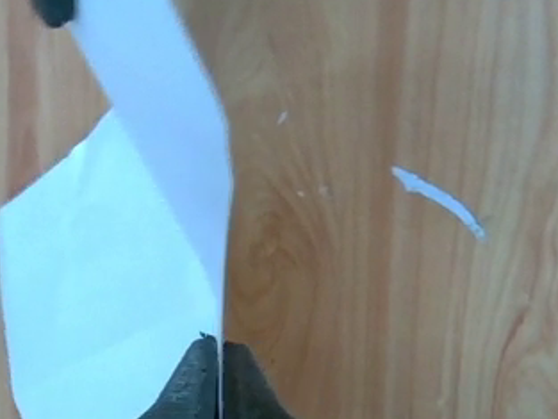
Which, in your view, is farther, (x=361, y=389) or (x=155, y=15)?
(x=361, y=389)

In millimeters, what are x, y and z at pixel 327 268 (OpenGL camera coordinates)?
(15, -19, -243)

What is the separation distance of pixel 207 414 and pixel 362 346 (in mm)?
141

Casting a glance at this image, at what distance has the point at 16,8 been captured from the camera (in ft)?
0.951

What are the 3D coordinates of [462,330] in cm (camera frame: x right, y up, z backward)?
(5.3, -3.6, -22.8)

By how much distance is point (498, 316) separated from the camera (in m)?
0.224

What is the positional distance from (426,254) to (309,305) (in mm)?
41

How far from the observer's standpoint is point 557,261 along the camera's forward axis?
21.9 cm

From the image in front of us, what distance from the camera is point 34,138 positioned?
0.939 ft

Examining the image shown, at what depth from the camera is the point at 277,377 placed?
9.80 inches

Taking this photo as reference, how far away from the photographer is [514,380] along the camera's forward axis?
22.2 centimetres

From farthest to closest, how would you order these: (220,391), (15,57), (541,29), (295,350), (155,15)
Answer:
1. (15,57)
2. (295,350)
3. (541,29)
4. (155,15)
5. (220,391)

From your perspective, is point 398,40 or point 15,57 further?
point 15,57

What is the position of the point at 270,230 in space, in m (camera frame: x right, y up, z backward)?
(-0.003, -0.007, -0.251)

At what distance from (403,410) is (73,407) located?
0.395 feet

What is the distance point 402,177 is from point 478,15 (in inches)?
1.99

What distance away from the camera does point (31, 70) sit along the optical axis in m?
0.287

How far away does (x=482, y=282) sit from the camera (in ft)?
0.741

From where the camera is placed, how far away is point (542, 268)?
22.0cm

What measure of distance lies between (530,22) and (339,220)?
0.077m

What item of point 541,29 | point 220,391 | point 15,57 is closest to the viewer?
point 220,391

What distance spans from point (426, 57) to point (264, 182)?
0.063m
